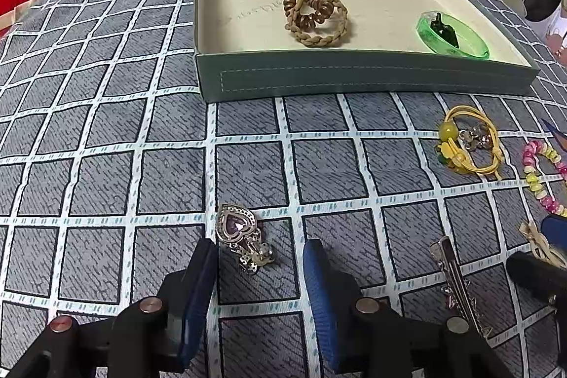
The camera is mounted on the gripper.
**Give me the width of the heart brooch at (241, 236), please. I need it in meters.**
0.017 m.

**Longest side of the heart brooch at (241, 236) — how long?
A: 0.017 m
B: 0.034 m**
B

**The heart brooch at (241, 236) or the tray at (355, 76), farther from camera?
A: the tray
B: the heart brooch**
A

